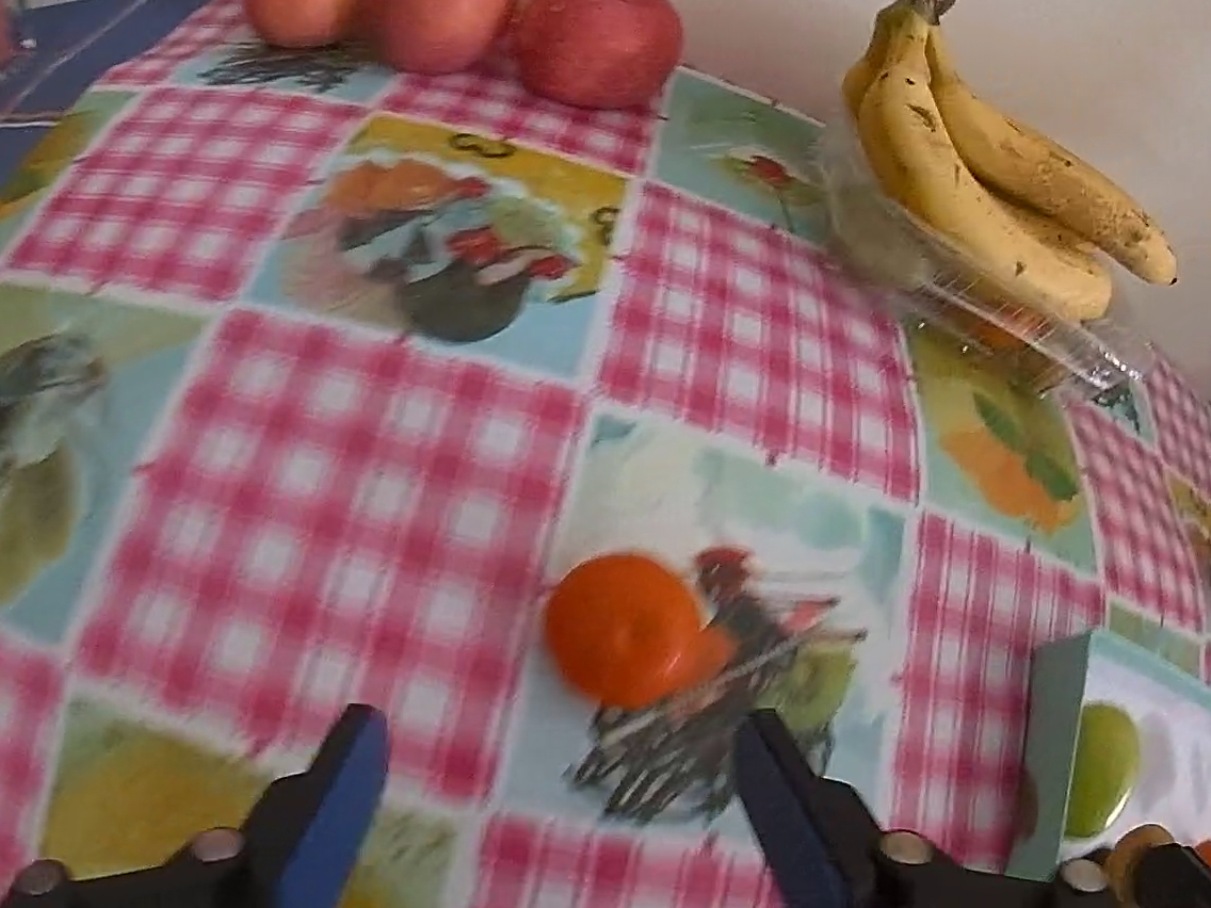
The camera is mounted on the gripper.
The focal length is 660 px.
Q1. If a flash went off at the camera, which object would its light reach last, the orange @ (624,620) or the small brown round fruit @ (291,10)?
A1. the small brown round fruit

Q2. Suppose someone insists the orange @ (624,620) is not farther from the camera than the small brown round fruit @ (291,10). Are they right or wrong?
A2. right

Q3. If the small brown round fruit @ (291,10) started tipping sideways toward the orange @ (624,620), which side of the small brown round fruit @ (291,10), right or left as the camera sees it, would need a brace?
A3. right

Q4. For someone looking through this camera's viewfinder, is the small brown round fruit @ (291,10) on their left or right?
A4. left

